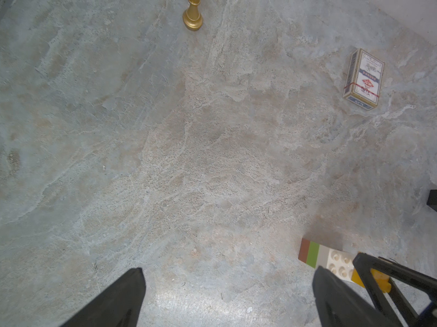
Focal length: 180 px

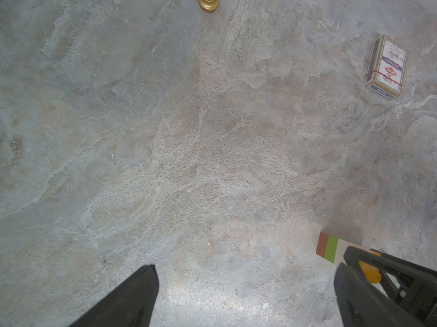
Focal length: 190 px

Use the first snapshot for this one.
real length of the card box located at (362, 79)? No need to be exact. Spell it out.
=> Nine centimetres
